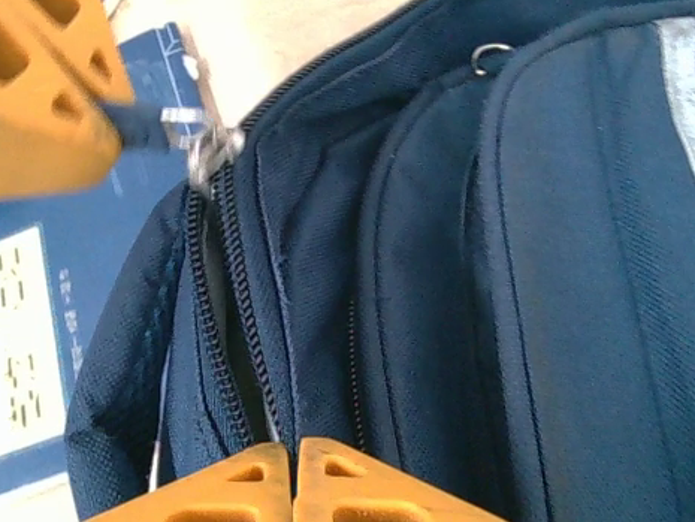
Give me the depth of the open zipper track at (230, 353). [millimeters] Tell me briefly. -> Its depth is about 114 mm.
Based on this photo, what's the distance between the point at (537, 199) and the open zipper track at (230, 353)? [millimeters] Tell me briefly. -> Around 82 mm.
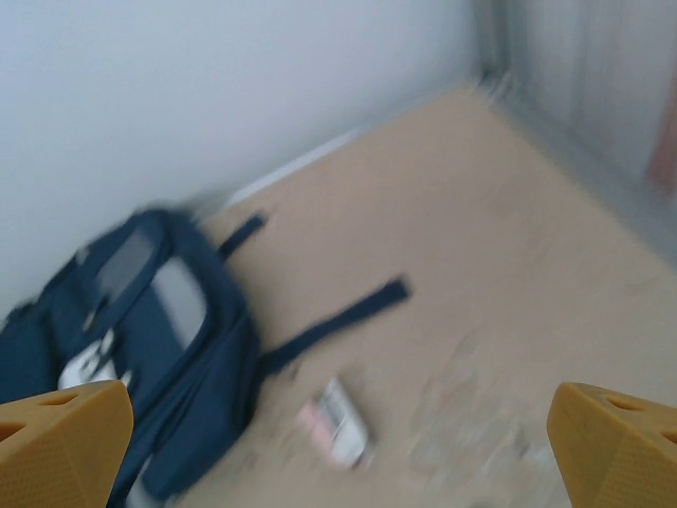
Give me the depth of the loose backpack strap at (339, 318). [millimeters] Tell me briefly. -> Its depth is about 395 mm.
Based on this photo, what's the distance between the point at (384, 171) and the loose backpack strap at (339, 318)? [millimeters] Tell me briefly. -> Around 194 mm.
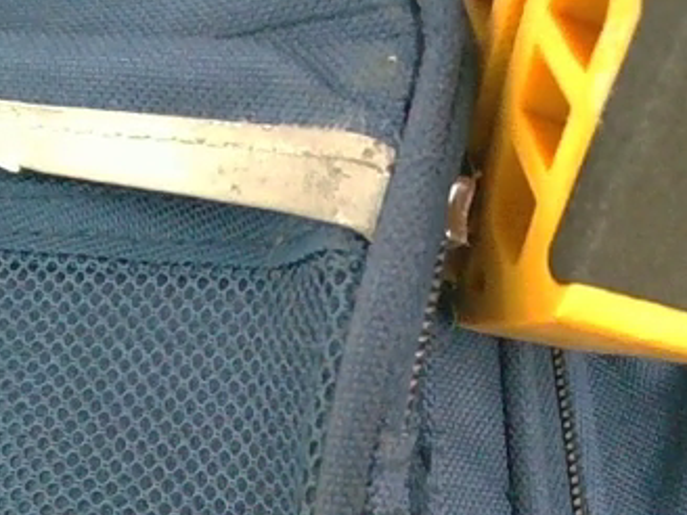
Give me the depth of the backpack at (36, 499). [millimeters] Tell me briefly. -> Its depth is about 118 mm.
Based on this photo, what's the distance between the point at (403, 361) and the point at (116, 61)? [millimeters] Tell me briefly. -> Around 67 mm.
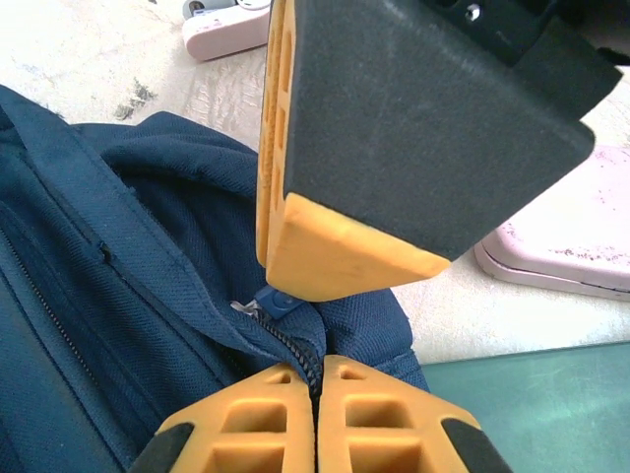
Give me the depth of the point at (598, 379). [millimeters] Tell me briefly. -> Its depth is about 149 mm.
Based on this photo, what's the distance between the point at (419, 151) and the point at (598, 379)? [millimeters] Tell me briefly. -> Around 150 mm.
